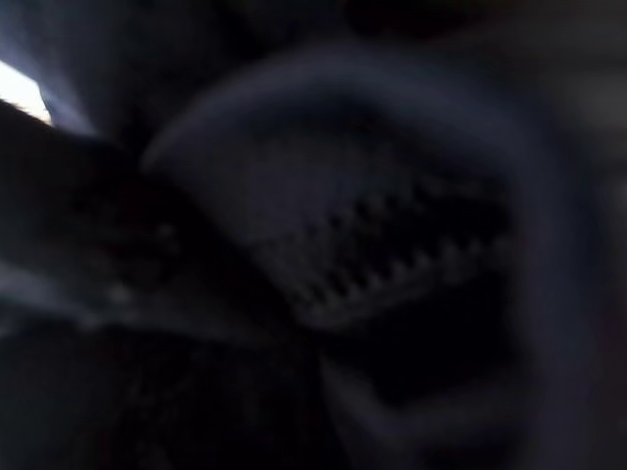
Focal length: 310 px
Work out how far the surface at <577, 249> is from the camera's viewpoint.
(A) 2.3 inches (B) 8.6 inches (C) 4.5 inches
(A)
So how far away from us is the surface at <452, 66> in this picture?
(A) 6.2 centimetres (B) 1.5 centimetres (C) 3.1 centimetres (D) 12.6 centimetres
(A)
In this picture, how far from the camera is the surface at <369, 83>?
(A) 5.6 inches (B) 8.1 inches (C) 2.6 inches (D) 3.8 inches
(C)
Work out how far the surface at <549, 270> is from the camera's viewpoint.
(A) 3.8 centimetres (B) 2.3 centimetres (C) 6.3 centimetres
(C)
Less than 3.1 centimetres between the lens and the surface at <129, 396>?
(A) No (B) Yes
(A)
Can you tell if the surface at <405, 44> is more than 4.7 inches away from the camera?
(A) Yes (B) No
(B)
